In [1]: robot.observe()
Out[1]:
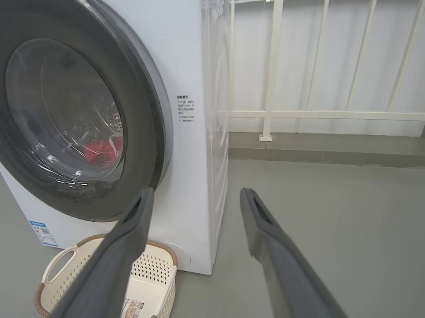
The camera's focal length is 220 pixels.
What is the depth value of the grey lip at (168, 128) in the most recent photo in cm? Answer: 39
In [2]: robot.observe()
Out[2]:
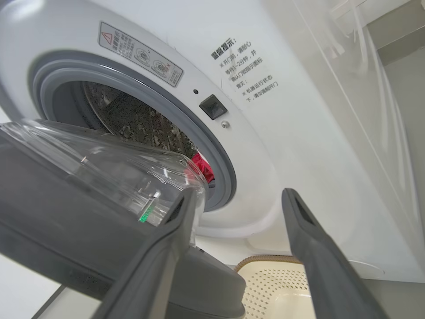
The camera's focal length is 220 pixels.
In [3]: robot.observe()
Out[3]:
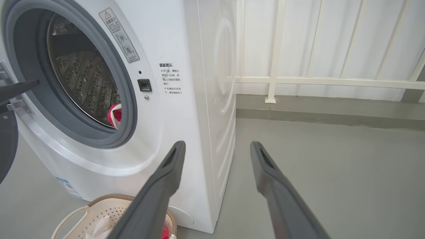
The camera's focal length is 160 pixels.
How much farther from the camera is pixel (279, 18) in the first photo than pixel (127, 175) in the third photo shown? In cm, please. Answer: 69
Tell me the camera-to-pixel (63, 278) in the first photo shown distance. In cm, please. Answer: 48
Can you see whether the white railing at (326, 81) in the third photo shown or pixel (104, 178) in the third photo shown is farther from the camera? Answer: white railing at (326, 81) in the third photo shown
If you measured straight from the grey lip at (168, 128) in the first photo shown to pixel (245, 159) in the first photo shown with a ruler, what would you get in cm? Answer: 97
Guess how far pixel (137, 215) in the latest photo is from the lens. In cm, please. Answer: 6
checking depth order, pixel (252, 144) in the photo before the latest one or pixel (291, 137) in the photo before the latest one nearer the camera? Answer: pixel (291, 137) in the photo before the latest one
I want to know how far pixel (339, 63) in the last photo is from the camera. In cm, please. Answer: 102
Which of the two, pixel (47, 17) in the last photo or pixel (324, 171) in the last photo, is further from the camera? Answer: pixel (324, 171) in the last photo
